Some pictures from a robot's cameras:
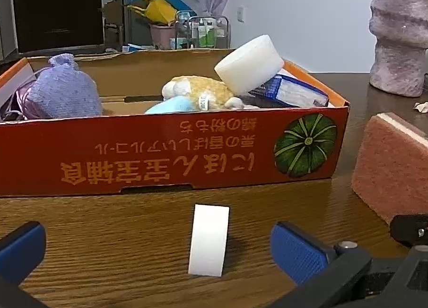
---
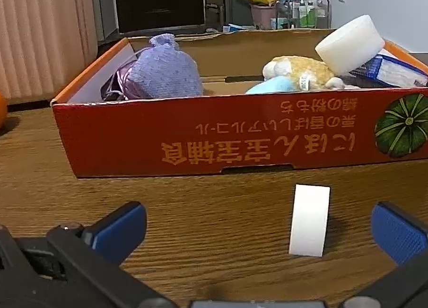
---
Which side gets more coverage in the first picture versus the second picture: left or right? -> right
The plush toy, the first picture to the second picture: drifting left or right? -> right
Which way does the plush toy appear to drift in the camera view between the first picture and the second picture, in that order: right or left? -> right
